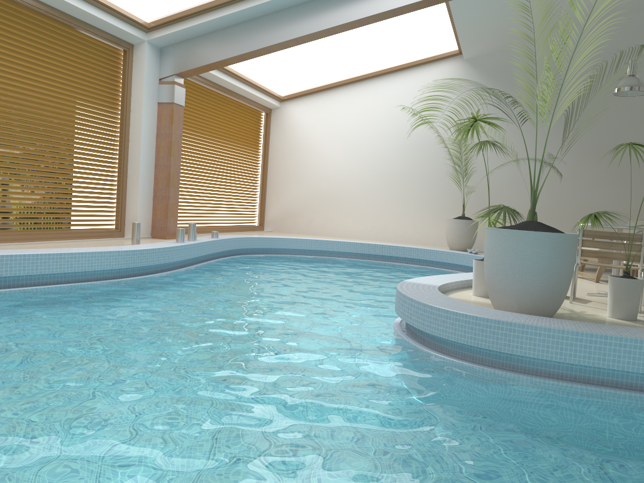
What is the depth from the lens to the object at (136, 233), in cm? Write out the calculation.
Opposite edges: (136, 222), (135, 244)
True size across the line of sight ≈ 30.8 cm
Apparent size = √((136 - 135)² + (244 - 222)²) = 22 px
Focal length ≈ 560 px
Distance from the camera = focal length · true size / apparent size = 560 · 30.8 / 22 = 784.0 cm
